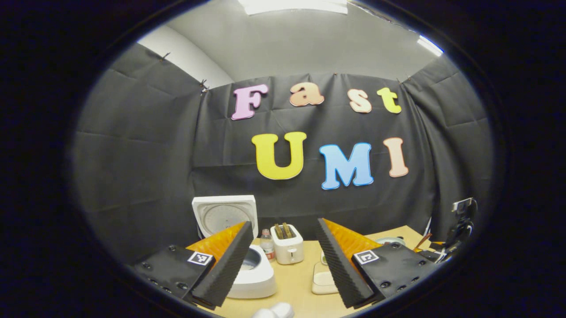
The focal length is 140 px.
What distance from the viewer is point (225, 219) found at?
20.23 inches

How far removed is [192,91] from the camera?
98.0 cm

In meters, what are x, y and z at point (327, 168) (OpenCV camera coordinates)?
(0.284, 0.060, 0.874)

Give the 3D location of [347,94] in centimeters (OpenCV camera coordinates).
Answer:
(50.4, -58.6, 91.6)

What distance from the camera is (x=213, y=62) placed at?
2009 mm

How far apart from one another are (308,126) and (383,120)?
0.60 metres

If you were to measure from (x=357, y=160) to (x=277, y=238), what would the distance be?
0.73 meters

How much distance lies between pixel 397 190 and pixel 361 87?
0.98 metres

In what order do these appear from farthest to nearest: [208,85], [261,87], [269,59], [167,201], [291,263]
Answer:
[269,59] → [208,85] → [261,87] → [167,201] → [291,263]

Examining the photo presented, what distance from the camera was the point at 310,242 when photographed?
0.75 meters

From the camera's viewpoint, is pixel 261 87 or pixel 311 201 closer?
pixel 311 201

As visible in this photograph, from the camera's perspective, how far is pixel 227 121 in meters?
1.04

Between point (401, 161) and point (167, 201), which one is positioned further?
point (401, 161)

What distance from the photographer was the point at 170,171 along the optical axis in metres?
0.76

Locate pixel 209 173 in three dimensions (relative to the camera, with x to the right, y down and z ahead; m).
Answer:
(-0.563, 0.118, 0.973)

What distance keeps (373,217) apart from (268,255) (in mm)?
759

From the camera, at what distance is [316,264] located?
1.647 feet

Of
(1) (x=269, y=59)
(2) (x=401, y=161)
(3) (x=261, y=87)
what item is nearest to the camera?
(2) (x=401, y=161)

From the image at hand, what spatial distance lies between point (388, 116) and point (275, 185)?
1066 millimetres

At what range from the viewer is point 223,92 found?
110.8 cm

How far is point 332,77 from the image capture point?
3.200 feet

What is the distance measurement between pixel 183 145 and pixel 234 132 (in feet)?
1.45

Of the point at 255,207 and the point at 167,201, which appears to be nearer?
the point at 255,207
